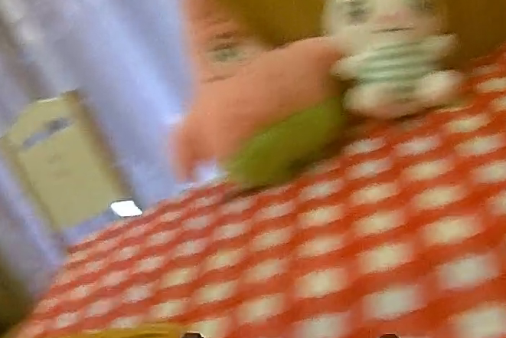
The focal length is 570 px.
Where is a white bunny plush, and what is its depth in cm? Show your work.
Position in the image: (386, 24)
Edges: (340, 49), (440, 27)
Size in the image = √((440 − 340)² + (49 − 27)²) = 102 px
Physical size ≈ 11.3 cm
Distance = focal length × physical size / size in the image = 570 × 11.3 / 102 = 63.1 cm
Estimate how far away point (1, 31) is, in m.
1.54
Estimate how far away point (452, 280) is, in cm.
37.0
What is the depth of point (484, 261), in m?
0.37
